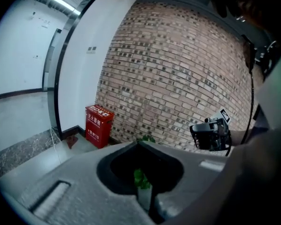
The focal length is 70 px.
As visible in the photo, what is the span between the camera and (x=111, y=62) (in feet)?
2.540

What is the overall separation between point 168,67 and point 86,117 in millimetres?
1280

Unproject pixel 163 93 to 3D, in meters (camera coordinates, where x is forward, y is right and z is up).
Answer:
(0.757, 0.252, 0.205)

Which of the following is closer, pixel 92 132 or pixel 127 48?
pixel 127 48

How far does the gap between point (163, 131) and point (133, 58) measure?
971 mm

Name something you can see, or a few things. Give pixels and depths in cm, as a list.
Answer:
- red fire extinguisher box [98,126]: 80.1 cm
- brick wall [185,73]: 64.5 cm

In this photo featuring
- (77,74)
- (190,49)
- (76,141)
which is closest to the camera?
(190,49)

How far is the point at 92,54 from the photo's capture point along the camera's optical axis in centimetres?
62.3

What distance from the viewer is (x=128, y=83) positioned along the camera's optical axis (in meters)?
0.806

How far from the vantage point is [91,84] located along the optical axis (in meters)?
0.796

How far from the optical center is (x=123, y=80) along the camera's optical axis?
0.806 m

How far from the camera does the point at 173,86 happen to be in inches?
28.09

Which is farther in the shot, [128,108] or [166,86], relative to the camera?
[128,108]

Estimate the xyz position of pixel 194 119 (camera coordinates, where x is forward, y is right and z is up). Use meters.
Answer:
(0.753, 0.647, -0.096)

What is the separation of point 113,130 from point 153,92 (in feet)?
2.575

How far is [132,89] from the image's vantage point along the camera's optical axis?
815mm

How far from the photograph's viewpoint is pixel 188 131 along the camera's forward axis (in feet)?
2.643
